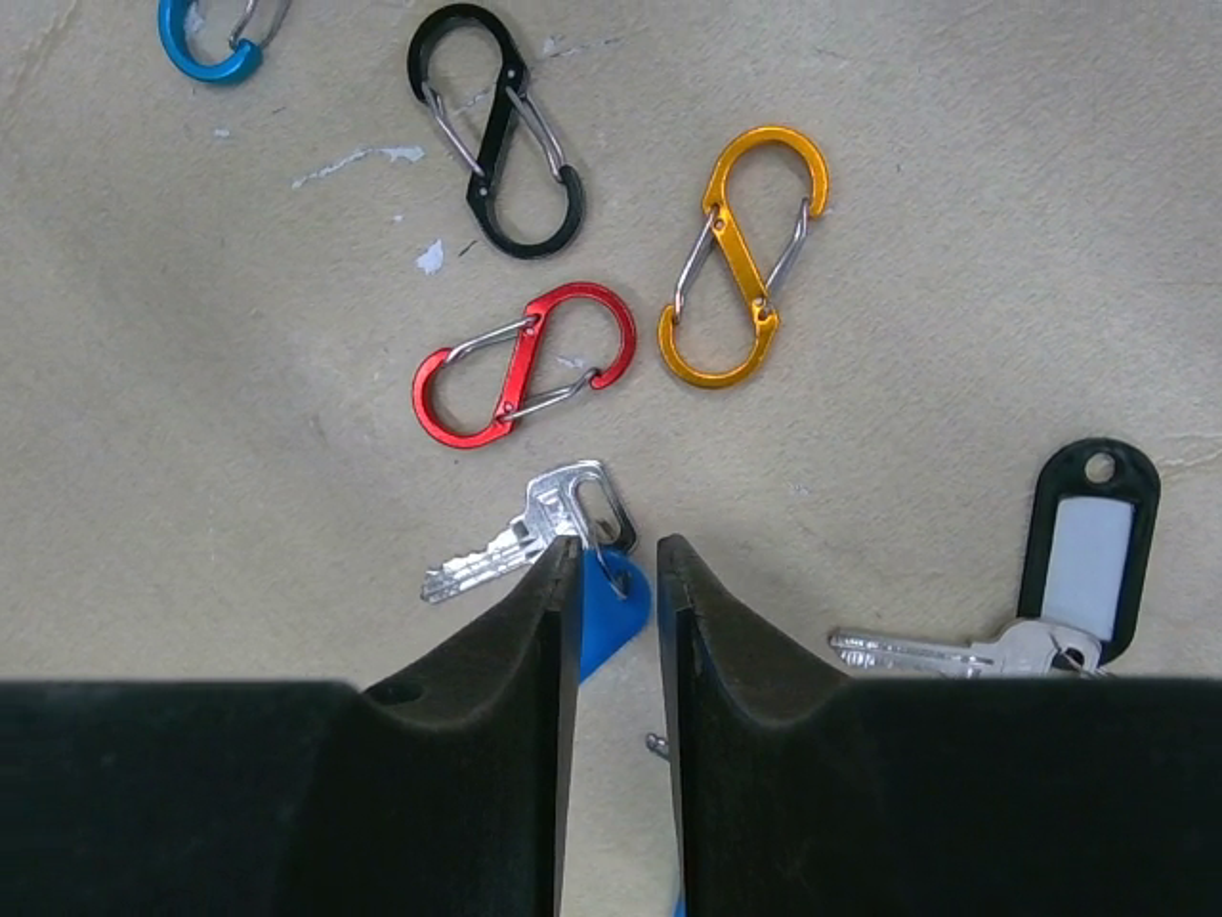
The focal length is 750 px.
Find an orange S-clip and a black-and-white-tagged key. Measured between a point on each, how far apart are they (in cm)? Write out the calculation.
Orange S-clip: pixel (718, 218), depth ≈ 14.6 cm
Black-and-white-tagged key: pixel (1096, 491), depth ≈ 14.7 cm
Difference in the image plane ≈ 9.2 cm
Depth difference = 14.7 − 14.6 = 0.1 cm
Straight-line distance = √(difference in the image plane² + depth difference²) = √(9.2² + 0.1²) = 9.2 cm
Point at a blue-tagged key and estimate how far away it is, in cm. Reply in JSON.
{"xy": [613, 619], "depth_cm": 16.5}
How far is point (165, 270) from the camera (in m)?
0.17
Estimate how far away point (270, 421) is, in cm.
17.1
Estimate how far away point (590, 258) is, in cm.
15.4
